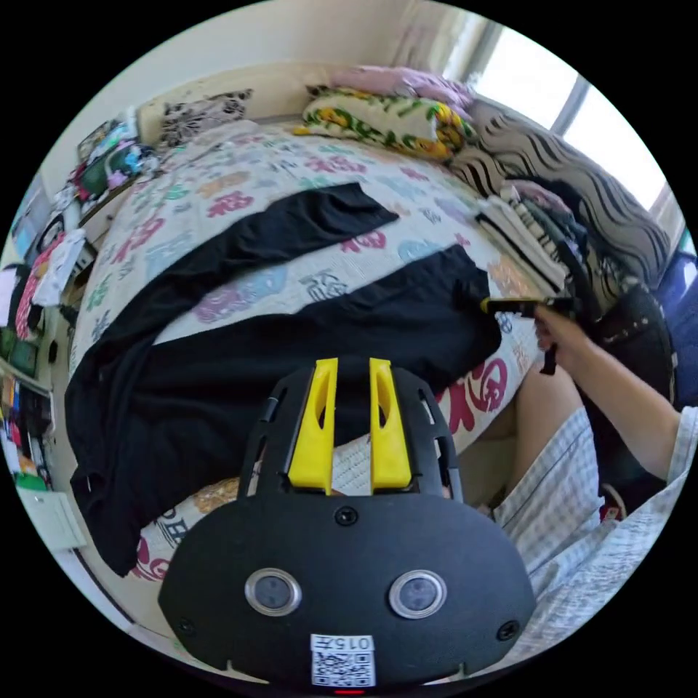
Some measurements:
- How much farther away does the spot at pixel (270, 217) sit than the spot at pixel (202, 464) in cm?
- Approximately 16.2 centimeters.
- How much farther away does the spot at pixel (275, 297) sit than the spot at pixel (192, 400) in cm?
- Approximately 8.8 centimeters.
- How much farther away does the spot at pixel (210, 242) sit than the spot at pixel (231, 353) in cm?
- Approximately 6.1 centimeters.
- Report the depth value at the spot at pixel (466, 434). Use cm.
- The spot at pixel (466, 434) sits about 33.0 centimeters away.
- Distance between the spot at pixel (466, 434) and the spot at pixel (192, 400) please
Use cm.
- approx 47.8 centimeters
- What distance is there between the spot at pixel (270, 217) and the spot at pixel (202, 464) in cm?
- My estimate is 51.3 centimeters.
